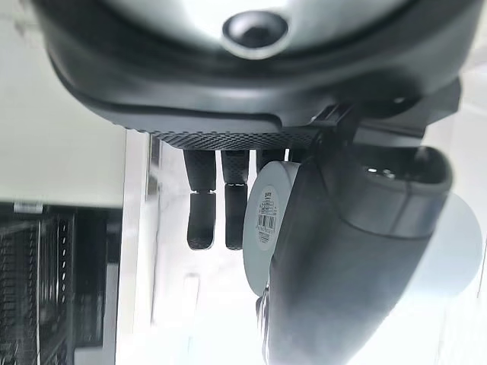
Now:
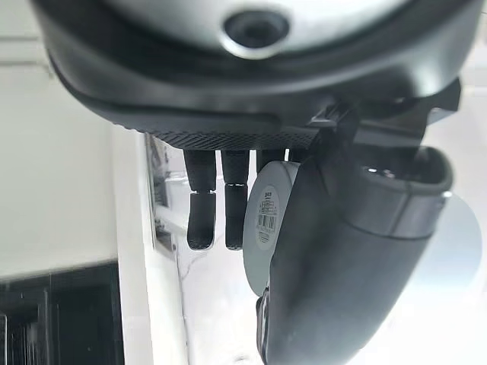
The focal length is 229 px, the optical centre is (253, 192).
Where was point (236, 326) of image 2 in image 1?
hidden
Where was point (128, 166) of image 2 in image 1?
[131, 130]
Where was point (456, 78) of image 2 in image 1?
on the gripper
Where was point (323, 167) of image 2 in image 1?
on the gripper
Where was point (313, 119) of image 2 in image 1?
on the gripper
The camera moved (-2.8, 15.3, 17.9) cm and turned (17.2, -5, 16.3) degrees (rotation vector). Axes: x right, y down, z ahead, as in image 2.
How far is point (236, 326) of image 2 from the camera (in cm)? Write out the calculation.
In image 1: hidden, so can't triangulate
Estimated depth: about 84.8 cm
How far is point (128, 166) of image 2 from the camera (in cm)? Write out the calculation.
In image 1: (131, 130)
Lens distortion: small
With the camera's turn undone = (131, 130) rotated by (-17.2, 5, -16.3) degrees = (155, 232)
Parallax in y = 232 - 166 = 66 px
Pixels from centre = 232 - 192 = 40 px
Depth = (focal length * move down - pixels from centre * move ahead) / parallax = (229 * 15.3 - 40 * 17.9) / 66 = (3503.7 - 716) / 66 = 2787.7 / 66 = 42.2 cm
